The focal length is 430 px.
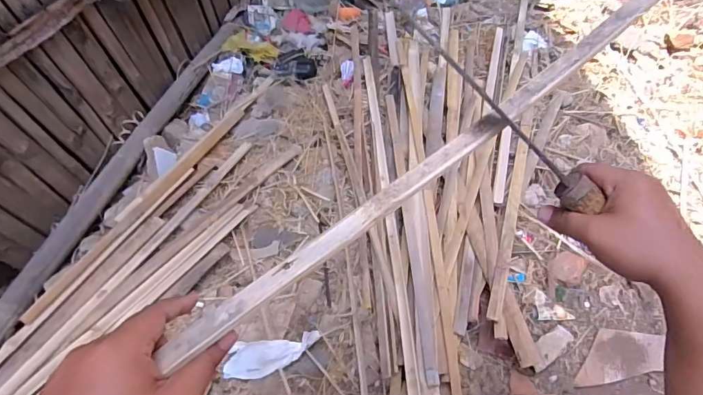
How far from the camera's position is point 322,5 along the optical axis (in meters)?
1.326

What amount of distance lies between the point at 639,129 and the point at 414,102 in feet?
1.756

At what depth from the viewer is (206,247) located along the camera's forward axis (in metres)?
0.868

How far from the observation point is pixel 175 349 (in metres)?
0.339

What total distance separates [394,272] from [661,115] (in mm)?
780

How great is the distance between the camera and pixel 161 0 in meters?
1.054

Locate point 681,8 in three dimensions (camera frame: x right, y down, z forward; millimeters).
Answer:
(1012, -579, 1200)

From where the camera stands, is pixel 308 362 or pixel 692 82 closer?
pixel 308 362

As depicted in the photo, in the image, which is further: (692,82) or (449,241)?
(692,82)

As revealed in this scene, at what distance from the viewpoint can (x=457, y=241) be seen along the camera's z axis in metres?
0.823

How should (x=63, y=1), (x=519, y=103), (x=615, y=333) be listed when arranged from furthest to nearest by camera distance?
1. (x=63, y=1)
2. (x=615, y=333)
3. (x=519, y=103)

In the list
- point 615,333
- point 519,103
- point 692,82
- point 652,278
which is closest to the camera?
point 652,278

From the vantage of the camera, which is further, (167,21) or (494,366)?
(167,21)

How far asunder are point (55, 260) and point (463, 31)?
3.587ft

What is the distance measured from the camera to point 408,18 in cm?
126.3

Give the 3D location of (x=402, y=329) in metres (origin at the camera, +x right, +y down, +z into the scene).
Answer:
(0.091, 0.224, 0.736)

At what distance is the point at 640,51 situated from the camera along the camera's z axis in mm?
1103

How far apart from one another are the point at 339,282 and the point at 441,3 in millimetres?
918

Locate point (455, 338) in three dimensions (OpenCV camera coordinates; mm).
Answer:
(183, 242, 738)

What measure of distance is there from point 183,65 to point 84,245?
20.04 inches

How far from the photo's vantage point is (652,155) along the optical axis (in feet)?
3.006

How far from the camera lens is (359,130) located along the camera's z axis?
1019mm

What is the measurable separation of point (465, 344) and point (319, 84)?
720mm
